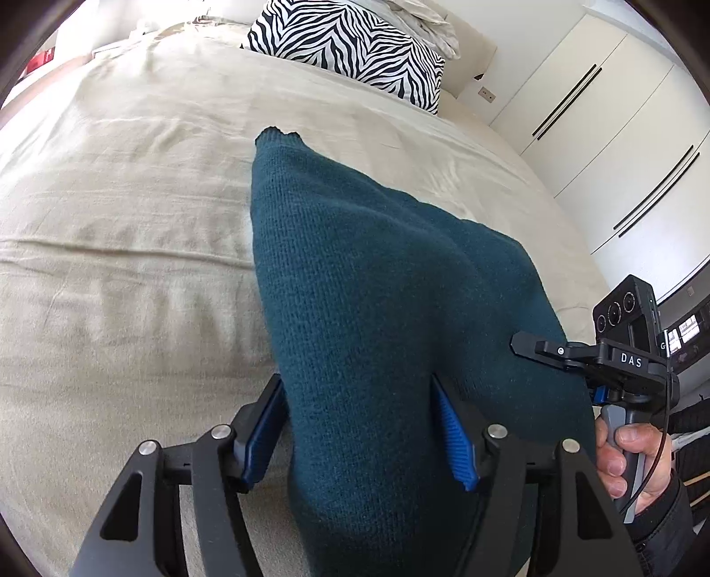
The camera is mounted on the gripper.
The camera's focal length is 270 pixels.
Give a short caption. Grippers holding a teal knit over a bed
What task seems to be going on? Handling or folding clothing on a bed
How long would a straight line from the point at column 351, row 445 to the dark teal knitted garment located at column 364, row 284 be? 5.8 cm.
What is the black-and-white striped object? A zebra-print pillow
